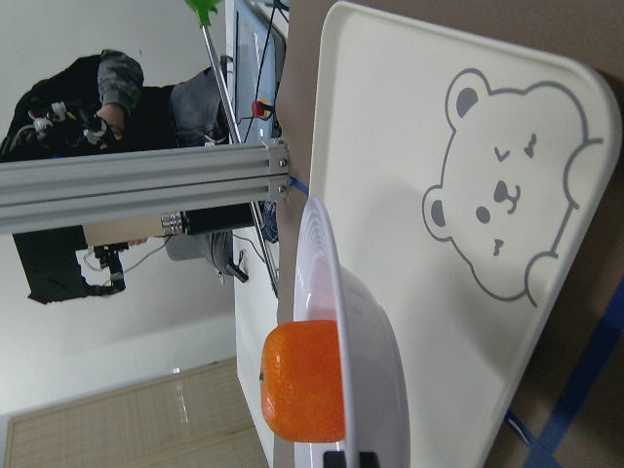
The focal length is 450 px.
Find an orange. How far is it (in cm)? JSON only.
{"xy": [299, 374], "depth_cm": 19.0}
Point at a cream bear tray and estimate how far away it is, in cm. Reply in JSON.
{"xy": [464, 151], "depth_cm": 25.6}
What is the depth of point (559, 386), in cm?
22.2
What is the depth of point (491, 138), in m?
0.235
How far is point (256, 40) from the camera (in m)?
0.819
